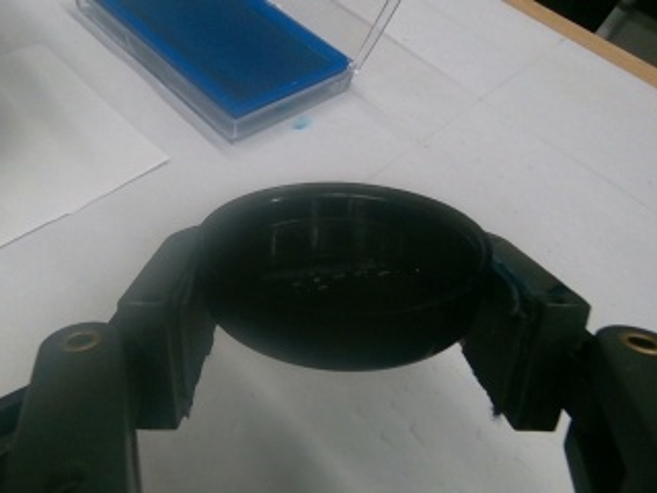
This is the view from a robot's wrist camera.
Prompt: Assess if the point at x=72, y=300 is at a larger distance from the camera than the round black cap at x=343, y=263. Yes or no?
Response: yes

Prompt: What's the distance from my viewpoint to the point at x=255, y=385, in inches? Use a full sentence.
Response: The distance from the camera to the point at x=255, y=385 is 5.7 inches.

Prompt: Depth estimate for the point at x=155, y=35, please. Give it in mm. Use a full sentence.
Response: The estimated depth of the point at x=155, y=35 from the camera is 219 millimeters.

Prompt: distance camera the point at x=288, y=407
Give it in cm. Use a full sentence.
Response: The point at x=288, y=407 is at a depth of 14.4 centimeters.

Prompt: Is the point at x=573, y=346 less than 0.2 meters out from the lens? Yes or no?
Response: yes

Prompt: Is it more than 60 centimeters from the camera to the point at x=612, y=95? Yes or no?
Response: no

